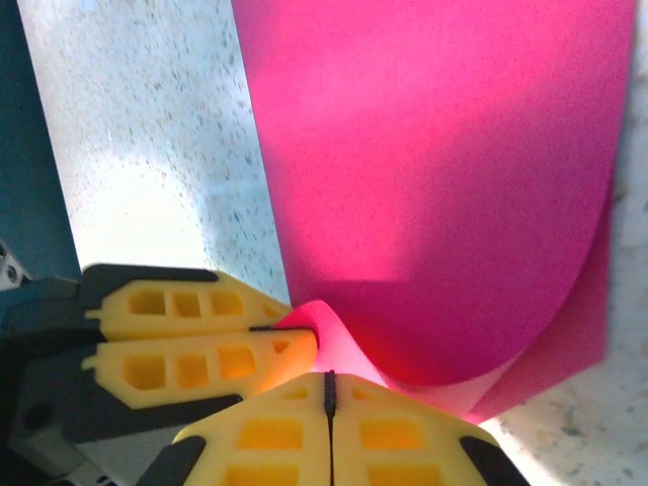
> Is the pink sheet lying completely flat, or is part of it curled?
Partly curled over
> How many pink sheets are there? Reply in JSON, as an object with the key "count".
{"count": 1}
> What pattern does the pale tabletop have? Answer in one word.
Speckled
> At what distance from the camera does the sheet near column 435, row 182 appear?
Estimated at 0.086 m.
